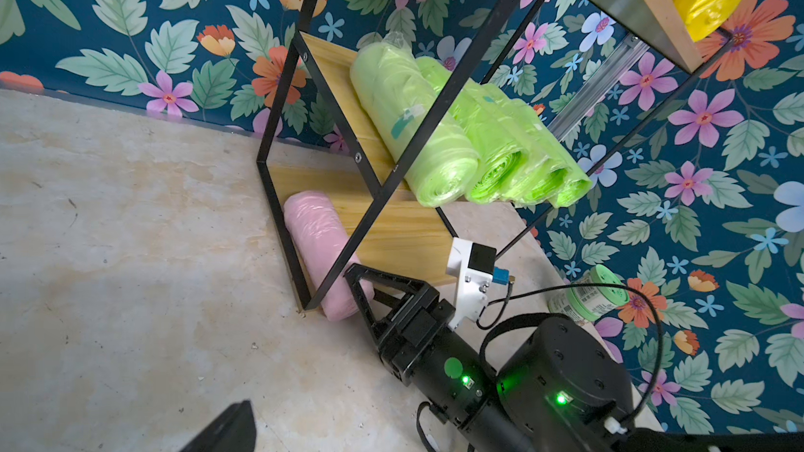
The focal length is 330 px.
Counting only the direction the gripper points, the light green roll near 395,94 is ahead of the jaw tips by 20 cm.
Relative to the jaws, the side-to-side position of the pale pink roll near 311,219 is 10 cm left.
In the camera picture, the jaws need to travel toward the light green roll near 395,94 by going up.
Depth-wise, along the approach, the pale pink roll near 311,219 lies in front of the fingers by 26 cm.
